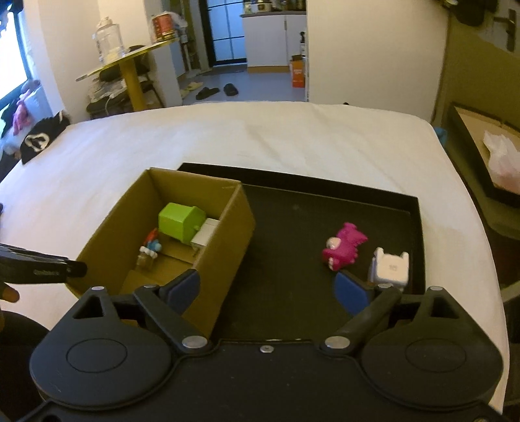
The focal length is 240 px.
Let's figure out how wide the pink toy is. Answer in cm. Leave out the unit.
4.0
Which object, the black tray or the white bed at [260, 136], has more distance to the camera?
white bed
Say which is nearer to the lens: the white block or the pink toy.
white block
